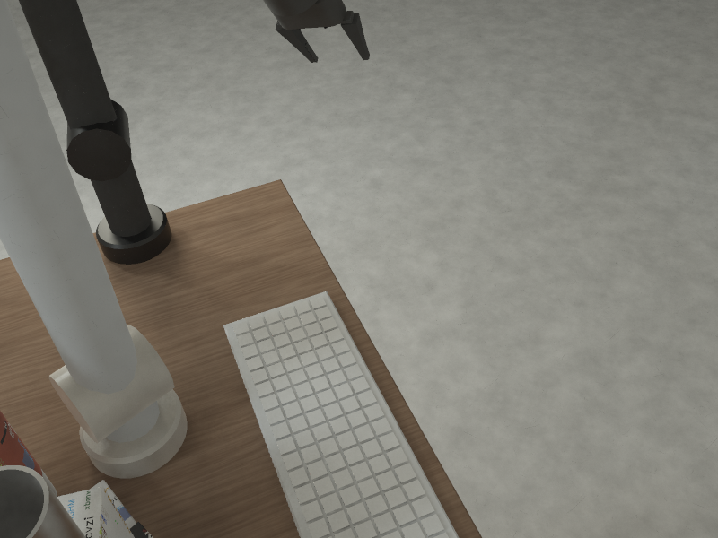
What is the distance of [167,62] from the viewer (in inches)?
104.75

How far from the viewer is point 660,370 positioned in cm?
151.4

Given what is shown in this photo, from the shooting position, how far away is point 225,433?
739 mm

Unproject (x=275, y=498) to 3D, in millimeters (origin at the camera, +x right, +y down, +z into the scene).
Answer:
(-80, 221, 683)

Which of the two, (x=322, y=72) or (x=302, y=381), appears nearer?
(x=302, y=381)

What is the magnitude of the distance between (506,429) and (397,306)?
1.338ft

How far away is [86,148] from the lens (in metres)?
0.814

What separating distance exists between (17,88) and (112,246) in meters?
0.520

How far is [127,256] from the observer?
92.3 centimetres

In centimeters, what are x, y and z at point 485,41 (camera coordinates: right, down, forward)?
(47.1, -84.3, 262.8)

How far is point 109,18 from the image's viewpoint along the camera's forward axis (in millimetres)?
2975

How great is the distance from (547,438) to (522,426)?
2.14 inches

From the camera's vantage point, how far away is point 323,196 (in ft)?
6.614

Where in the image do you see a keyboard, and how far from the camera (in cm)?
(331,428), 72.0 cm

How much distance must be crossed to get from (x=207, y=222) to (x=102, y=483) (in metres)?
0.414

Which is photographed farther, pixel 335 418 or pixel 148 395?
pixel 335 418

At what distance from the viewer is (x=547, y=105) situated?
2.290 meters

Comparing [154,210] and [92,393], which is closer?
[92,393]
